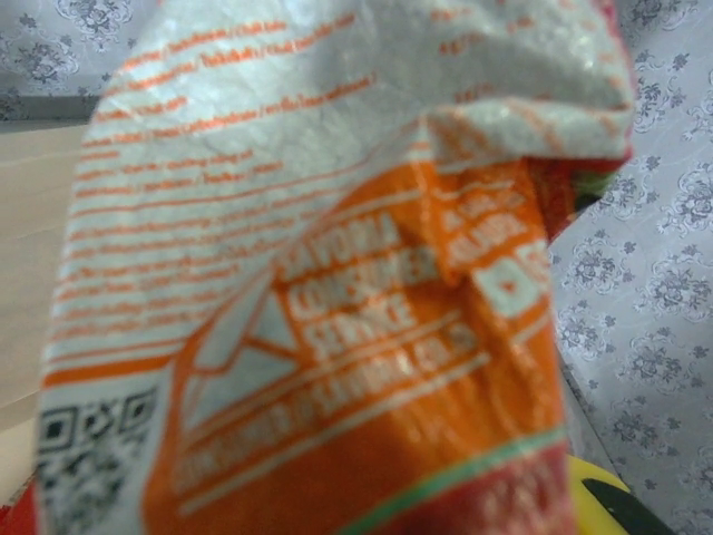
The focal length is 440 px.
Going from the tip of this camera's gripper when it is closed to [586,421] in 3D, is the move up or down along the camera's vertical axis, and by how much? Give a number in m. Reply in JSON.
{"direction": "down", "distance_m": 0.147}

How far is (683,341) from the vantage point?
1.374 feet

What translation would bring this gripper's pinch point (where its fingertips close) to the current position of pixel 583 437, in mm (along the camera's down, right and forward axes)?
(158, 256, 400)

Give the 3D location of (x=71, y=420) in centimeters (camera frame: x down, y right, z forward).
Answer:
(2.3, -4.2, 6.3)

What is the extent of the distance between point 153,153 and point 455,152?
6.1cm

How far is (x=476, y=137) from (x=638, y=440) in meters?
0.546

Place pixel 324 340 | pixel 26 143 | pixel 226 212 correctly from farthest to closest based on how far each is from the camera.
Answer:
pixel 26 143 → pixel 226 212 → pixel 324 340

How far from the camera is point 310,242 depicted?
6.6cm

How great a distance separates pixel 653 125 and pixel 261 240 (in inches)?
17.94

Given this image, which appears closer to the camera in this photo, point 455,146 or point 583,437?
point 455,146

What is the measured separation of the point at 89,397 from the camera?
0.216ft

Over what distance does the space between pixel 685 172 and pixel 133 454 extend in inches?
18.83

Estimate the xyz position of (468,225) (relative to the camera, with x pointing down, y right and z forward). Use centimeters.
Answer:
(-0.6, 1.6, 6.5)

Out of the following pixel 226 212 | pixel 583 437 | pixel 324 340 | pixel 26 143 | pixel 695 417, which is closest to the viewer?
pixel 324 340

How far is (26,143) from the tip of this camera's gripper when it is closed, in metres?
0.140

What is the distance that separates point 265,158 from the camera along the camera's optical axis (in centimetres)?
9.0

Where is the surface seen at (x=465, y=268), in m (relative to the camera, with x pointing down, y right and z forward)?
(0.000, 0.015, 0.061)

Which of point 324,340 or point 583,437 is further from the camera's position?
point 583,437

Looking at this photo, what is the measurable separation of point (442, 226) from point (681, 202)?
44.2 centimetres

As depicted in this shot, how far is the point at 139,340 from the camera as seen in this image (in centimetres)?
7.3

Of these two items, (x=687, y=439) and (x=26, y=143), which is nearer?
(x=26, y=143)

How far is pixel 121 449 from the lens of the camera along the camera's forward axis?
6.1 cm

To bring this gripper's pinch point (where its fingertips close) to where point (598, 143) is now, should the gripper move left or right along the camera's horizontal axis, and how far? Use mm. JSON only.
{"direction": "right", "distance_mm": 37}

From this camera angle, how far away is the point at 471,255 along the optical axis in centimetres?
6.2

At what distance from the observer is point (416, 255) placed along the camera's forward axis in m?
0.062

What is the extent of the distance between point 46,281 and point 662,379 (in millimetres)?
528

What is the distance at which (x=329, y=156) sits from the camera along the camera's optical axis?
0.285 ft
